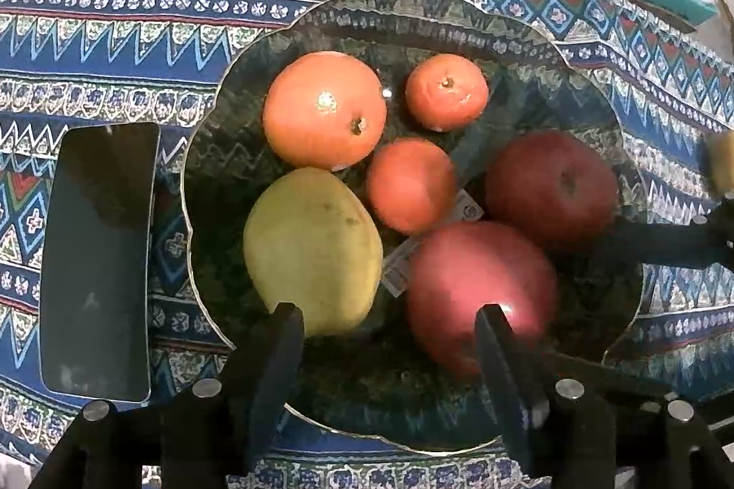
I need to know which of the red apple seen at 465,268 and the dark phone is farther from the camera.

the dark phone

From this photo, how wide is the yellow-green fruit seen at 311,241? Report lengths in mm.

approx. 57 mm

